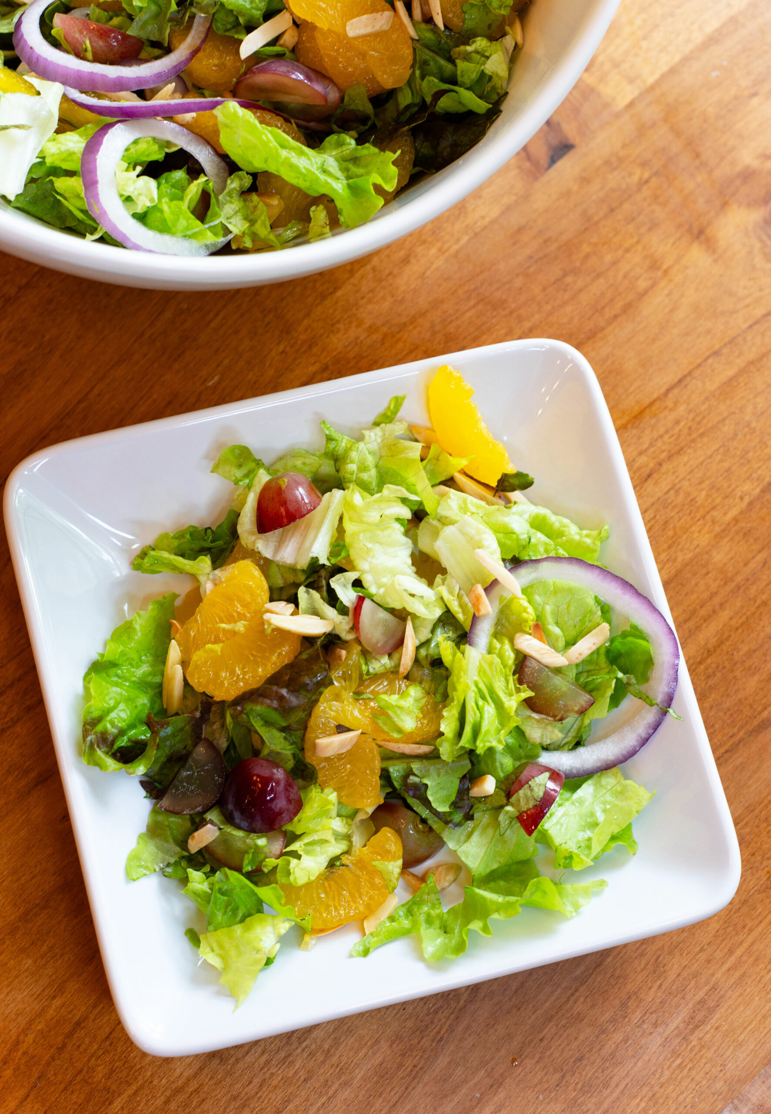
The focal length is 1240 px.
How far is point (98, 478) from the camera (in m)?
0.363
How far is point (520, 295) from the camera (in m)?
0.392
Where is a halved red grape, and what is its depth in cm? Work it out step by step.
Position in the image: (97, 39)
Edge pixels: (54, 25), (139, 52)
Apparent size = sqrt((139 - 54)^2 + (52 - 25)^2) = 89 px
True size ≈ 2.2 cm
Depth = focal length * true size / apparent size = 1240 * 2.2 / 89 = 30.7 cm
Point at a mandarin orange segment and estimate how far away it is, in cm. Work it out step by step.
Position in the image: (234, 637)
Edge pixels: (216, 699), (254, 565)
Apparent size = sqrt((254 - 216)^2 + (699 - 565)^2) = 139 px
True size ≈ 3.9 cm
Depth = focal length * true size / apparent size = 1240 * 3.9 / 139 = 34.8 cm
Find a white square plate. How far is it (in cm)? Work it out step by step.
Position in the image: (100, 591)
Edge pixels: (34, 457), (641, 936)
Apparent size = sqrt((641 - 34)^2 + (936 - 457)^2) = 773 px
True size ≈ 22.6 cm
Depth = focal length * true size / apparent size = 1240 * 22.6 / 773 = 36.3 cm
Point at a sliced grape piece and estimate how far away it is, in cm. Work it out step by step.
Position in the image: (553, 691)
Edge pixels: (519, 669), (585, 711)
Apparent size = sqrt((585 - 519)^2 + (711 - 669)^2) = 78 px
True size ≈ 2.3 cm
Depth = focal length * true size / apparent size = 1240 * 2.3 / 78 = 36.6 cm
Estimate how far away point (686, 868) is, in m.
0.366
